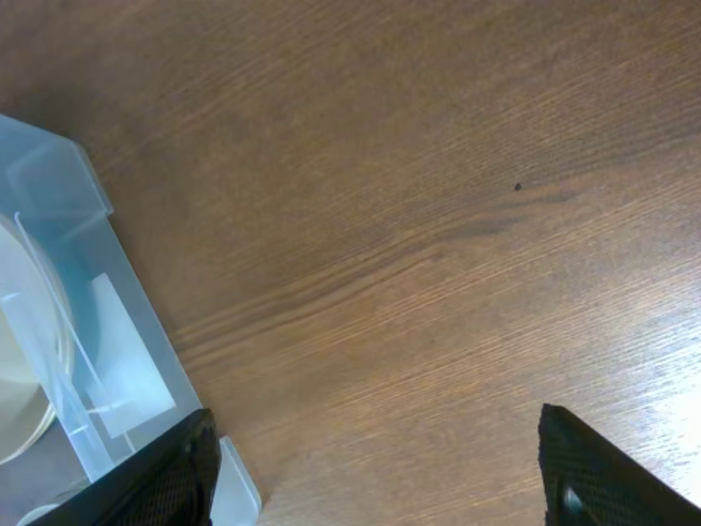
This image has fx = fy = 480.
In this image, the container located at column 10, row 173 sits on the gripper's left.
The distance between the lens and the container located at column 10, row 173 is 30.0 cm.
